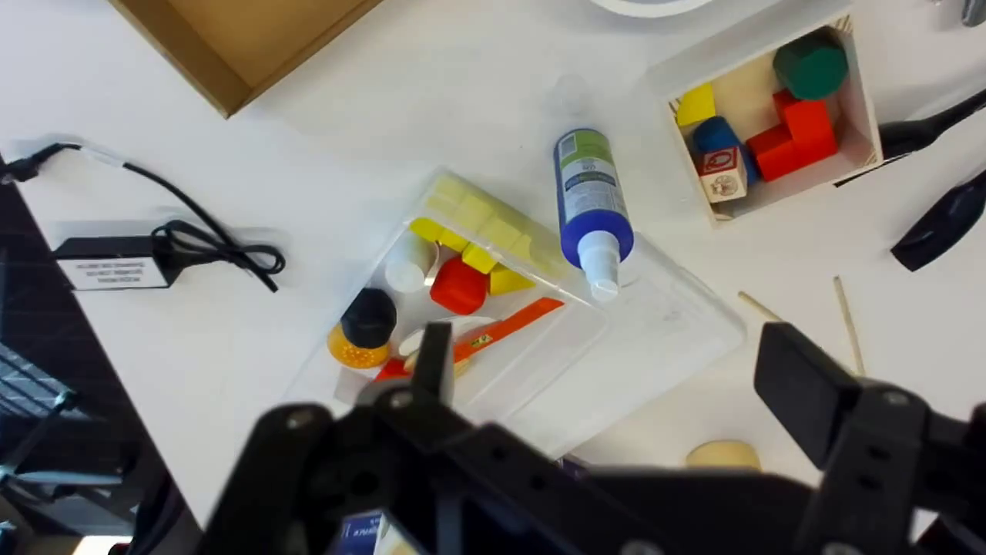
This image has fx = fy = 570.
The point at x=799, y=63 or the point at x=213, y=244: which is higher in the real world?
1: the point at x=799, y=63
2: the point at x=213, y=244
1: the point at x=799, y=63

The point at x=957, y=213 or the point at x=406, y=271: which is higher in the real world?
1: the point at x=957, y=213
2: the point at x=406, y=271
2: the point at x=406, y=271

